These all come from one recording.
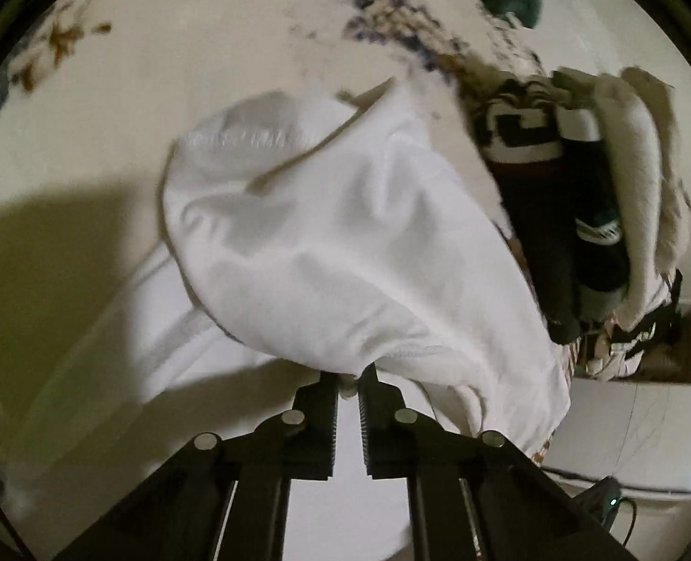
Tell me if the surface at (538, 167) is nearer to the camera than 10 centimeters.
No
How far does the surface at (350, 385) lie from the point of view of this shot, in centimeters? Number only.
10.8
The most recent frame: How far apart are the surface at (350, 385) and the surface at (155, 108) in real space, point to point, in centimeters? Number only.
14.7
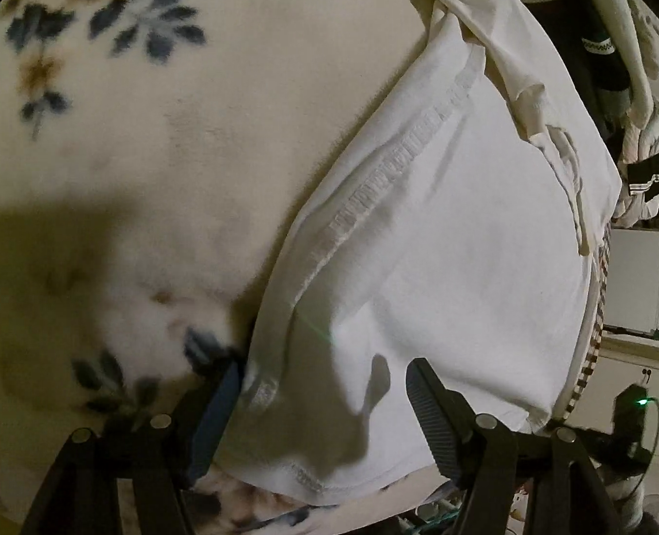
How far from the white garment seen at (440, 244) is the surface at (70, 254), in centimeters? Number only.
15.1
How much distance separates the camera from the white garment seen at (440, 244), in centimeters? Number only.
13.4
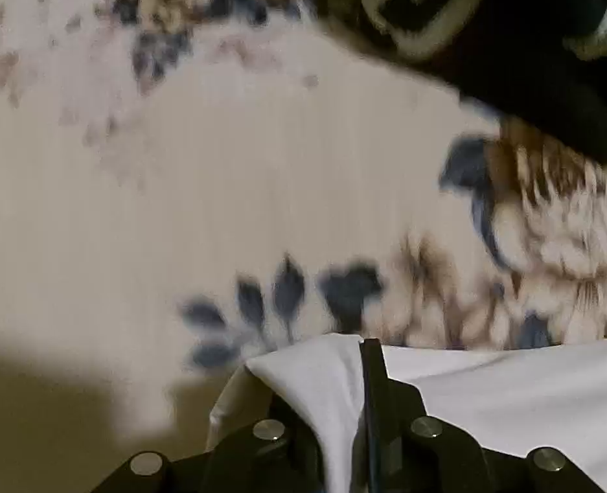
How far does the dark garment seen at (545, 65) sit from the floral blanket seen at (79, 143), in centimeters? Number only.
27.9
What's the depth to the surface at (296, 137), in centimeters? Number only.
19.5
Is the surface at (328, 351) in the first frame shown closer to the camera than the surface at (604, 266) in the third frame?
Yes
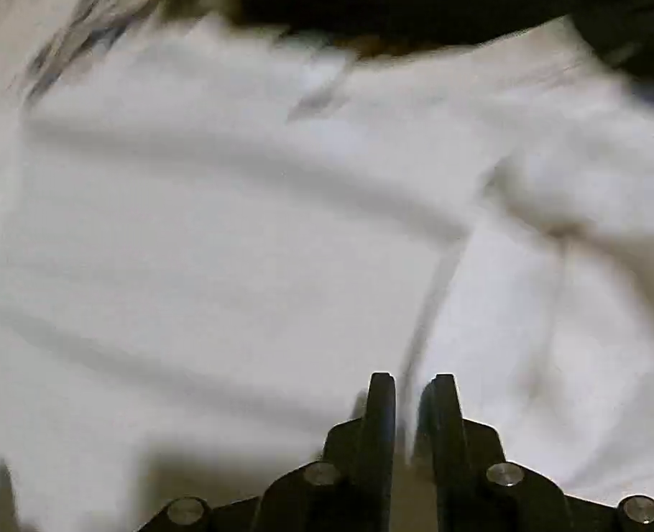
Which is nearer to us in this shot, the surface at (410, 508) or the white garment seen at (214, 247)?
surface at (410, 508)
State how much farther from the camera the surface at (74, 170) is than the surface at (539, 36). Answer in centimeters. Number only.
2.9
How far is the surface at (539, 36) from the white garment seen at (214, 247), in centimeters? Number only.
17.0
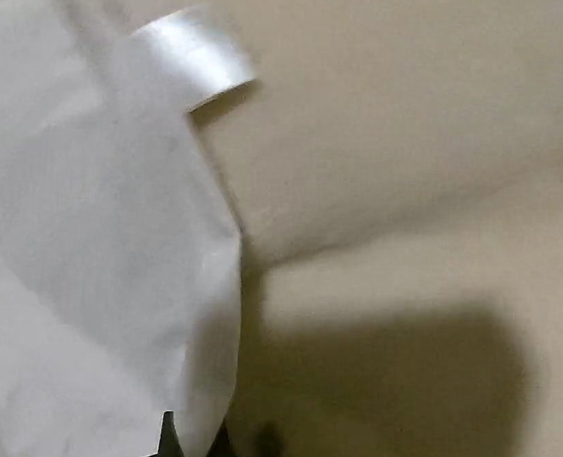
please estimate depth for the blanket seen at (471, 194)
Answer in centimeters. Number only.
10.2
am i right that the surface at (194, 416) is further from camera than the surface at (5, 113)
No
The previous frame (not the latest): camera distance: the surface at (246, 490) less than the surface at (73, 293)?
Yes
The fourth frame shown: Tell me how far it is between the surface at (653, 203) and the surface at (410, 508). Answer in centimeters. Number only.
13.0
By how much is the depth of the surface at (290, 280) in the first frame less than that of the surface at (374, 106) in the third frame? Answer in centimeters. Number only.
11.5
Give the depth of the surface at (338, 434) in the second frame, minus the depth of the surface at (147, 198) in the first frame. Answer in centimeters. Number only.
2.4
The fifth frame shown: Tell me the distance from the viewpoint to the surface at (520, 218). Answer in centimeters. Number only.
10.0
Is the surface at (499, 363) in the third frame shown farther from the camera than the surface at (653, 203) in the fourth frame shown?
Yes
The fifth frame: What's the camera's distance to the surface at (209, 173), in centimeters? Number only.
11.8
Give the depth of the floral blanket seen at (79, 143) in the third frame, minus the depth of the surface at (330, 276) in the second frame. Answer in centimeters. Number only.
6.3
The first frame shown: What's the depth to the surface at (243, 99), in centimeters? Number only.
10.8
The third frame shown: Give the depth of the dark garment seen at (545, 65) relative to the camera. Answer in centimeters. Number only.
20.5
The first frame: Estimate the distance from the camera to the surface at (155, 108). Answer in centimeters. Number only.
8.5
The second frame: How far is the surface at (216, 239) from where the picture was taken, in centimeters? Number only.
8.8
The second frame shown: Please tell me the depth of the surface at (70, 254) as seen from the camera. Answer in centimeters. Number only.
6.8
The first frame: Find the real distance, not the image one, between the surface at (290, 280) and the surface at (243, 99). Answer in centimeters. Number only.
9.1
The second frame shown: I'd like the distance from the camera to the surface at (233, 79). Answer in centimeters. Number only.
7.7
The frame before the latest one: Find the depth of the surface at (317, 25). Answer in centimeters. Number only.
21.5
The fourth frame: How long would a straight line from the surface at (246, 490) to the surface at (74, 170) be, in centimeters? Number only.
17.6
